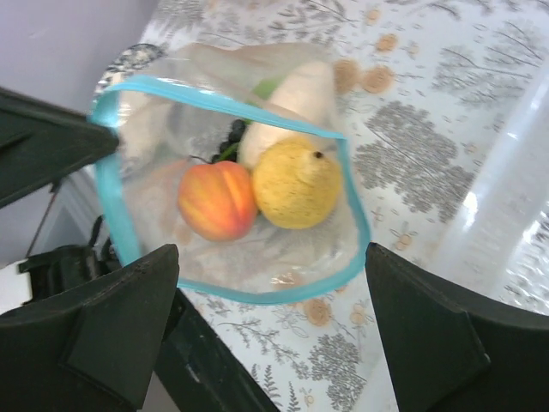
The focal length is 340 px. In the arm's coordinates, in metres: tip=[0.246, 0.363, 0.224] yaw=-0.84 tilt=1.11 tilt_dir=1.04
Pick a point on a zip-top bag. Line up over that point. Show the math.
Zip-top bag: at (229, 167)
Going straight down, the gripper lands at: (387, 258)
Offset right in the picture ≈ -0.100 m
Offset up in the picture ≈ 0.075 m
Picture right, in the arm's axes = (cos(yaw), sin(yaw)) = (cos(-0.84), sin(-0.84)) = (0.667, -0.745)
Picture up, in the arm's axes = (-sin(yaw), cos(yaw)) = (0.745, 0.667)
Move = offset right · picture right + offset up · picture up = -0.100 · (0.667, -0.745) + 0.075 · (0.745, 0.667) = (-0.011, 0.125) m
Target = tip + move = (0.246, 0.363) + (-0.011, 0.125) = (0.235, 0.488) m
Length of the move = √((-0.011)² + 0.125²) = 0.125 m
Lined up already (within 0.02 m)? 0.125 ≥ 0.02, so no
